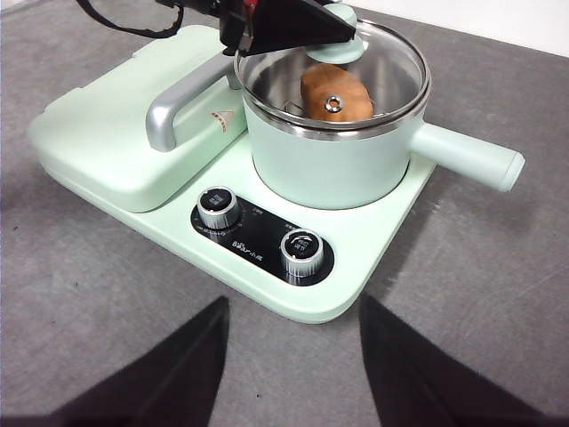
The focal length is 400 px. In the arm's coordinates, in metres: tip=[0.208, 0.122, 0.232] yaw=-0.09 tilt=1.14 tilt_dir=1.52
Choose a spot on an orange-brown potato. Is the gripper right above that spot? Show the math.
Orange-brown potato: pixel (336, 91)
Going straight down, the gripper lands: below the picture
Error right in the picture: about 0.030 m
Error up in the picture: about 0.233 m
Picture right, in the arm's axes = (cos(yaw), sin(yaw)) = (cos(-0.09), sin(-0.09)) = (0.996, -0.090)
Picture up, in the arm's axes = (-sin(yaw), cos(yaw)) = (0.090, 0.996)
Move = error right * picture right + error up * picture up = 0.030 * (0.996, -0.090) + 0.233 * (0.090, 0.996) = (0.051, 0.229) m
New position = tip + move = (0.208, 0.122) + (0.051, 0.229) = (0.259, 0.351) m
Length of the move = sqrt(0.051^2 + 0.229^2) = 0.235 m
Lined up (within 0.02 m)? 0.235 >= 0.02, so no
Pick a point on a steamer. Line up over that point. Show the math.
Steamer: pixel (328, 165)
Going straight down, the gripper lands: below the picture
Error right in the picture: about 0.021 m
Error up in the picture: about 0.179 m
Picture right, in the arm's axes = (cos(yaw), sin(yaw)) = (cos(-0.09), sin(-0.09)) = (0.996, -0.090)
Picture up, in the arm's axes = (-sin(yaw), cos(yaw)) = (0.090, 0.996)
Move = error right * picture right + error up * picture up = 0.021 * (0.996, -0.090) + 0.179 * (0.090, 0.996) = (0.037, 0.176) m
New position = tip + move = (0.208, 0.122) + (0.037, 0.176) = (0.245, 0.298) m
Length of the move = sqrt(0.037^2 + 0.176^2) = 0.180 m
Already lined up (within 0.02 m)? 0.180 >= 0.02, so no
